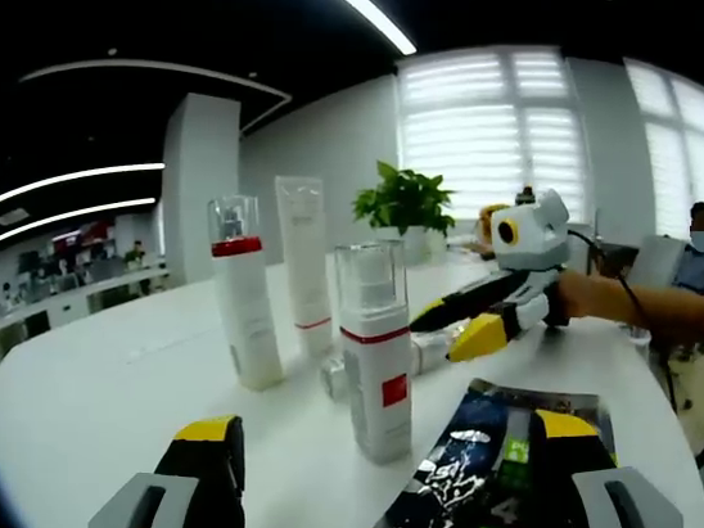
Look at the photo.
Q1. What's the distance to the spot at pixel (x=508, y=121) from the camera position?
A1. 186 cm

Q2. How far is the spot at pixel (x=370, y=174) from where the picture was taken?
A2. 262 cm

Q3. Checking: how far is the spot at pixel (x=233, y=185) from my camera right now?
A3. 267 cm

